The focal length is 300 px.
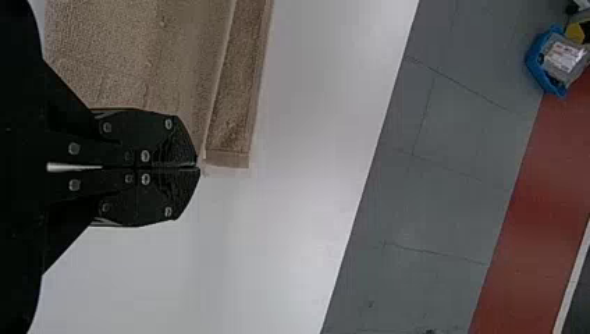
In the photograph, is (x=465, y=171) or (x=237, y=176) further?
(x=465, y=171)

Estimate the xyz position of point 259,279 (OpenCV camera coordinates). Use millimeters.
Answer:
(-42, 120, 320)

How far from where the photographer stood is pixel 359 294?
1.385 m

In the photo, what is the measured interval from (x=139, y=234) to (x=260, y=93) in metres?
0.172

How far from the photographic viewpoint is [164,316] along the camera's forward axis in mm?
289

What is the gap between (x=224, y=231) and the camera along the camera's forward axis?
0.984 feet

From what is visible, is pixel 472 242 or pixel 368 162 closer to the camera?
pixel 368 162

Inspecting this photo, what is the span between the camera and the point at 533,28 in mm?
1584

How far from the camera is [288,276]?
1.088 feet

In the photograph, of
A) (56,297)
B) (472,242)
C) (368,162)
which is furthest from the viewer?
(472,242)

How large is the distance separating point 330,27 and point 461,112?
1.387 metres

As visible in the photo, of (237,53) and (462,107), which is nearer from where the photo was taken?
(237,53)

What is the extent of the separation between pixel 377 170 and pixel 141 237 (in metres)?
1.167

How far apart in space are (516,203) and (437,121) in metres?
0.787

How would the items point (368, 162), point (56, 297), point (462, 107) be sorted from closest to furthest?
point (56, 297), point (368, 162), point (462, 107)

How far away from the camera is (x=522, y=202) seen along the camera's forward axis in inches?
68.15

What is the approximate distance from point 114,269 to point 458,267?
173.6 cm

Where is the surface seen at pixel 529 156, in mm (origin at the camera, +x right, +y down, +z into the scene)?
(1309, -52, 1704)

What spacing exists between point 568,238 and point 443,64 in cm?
154.7

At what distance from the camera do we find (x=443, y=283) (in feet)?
5.163

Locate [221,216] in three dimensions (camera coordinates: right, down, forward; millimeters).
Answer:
(-76, 50, 297)

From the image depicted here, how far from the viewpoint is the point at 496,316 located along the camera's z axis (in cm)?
177.6

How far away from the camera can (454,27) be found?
1387 mm
